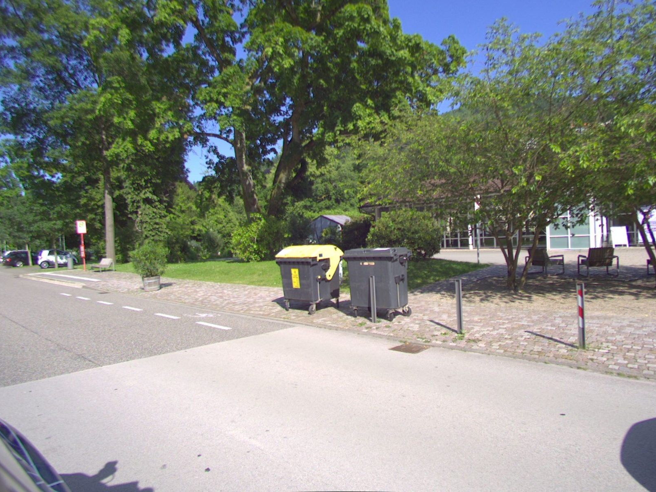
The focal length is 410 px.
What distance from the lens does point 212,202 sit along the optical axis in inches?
975

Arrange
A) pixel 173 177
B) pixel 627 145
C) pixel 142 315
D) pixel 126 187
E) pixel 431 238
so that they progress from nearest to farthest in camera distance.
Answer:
pixel 627 145 < pixel 142 315 < pixel 431 238 < pixel 173 177 < pixel 126 187

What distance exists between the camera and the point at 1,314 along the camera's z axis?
1060 cm

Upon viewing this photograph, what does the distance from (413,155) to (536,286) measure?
15.0 ft

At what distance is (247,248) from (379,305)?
16267 mm

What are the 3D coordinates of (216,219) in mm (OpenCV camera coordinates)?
(-14339, -3307, 53596)

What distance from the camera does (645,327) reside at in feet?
19.4

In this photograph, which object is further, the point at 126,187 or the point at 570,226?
the point at 126,187

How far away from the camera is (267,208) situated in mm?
23114

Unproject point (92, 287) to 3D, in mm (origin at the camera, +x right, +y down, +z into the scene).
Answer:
(-9766, 1661, 17458)

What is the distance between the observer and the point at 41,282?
23054mm

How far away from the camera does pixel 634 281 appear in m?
9.63

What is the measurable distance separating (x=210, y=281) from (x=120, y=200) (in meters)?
48.5

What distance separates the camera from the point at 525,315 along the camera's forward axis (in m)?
7.43

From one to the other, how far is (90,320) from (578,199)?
10.7 metres

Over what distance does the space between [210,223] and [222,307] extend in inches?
1772

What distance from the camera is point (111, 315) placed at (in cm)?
1002

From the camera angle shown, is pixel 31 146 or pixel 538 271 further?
pixel 31 146

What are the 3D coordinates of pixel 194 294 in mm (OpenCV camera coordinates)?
(-4307, 1536, 13447)

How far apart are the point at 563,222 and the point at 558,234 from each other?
1212cm

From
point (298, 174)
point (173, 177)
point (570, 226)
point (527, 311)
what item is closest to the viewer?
point (527, 311)

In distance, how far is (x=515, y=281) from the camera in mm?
11203

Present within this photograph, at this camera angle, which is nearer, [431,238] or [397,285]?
[397,285]
